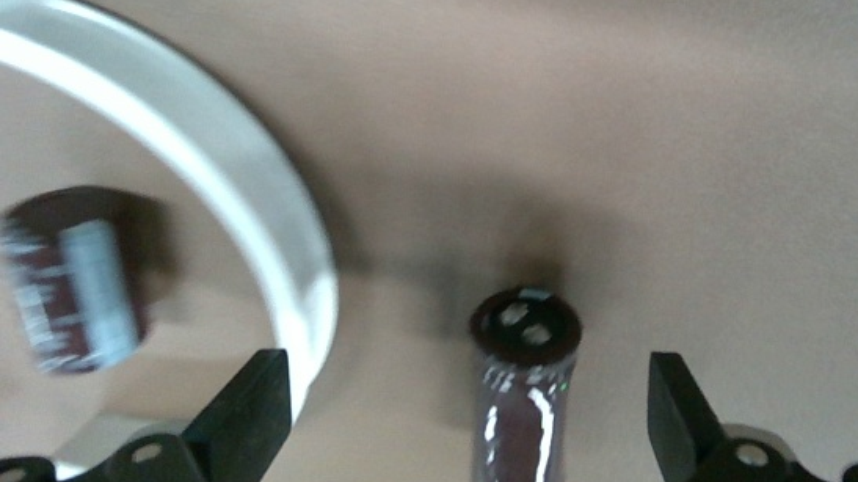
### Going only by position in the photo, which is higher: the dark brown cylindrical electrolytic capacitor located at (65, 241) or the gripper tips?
the dark brown cylindrical electrolytic capacitor located at (65, 241)

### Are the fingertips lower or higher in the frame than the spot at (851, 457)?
higher

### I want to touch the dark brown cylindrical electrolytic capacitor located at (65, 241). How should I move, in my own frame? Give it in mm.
left by 104, up by 41, back by 6

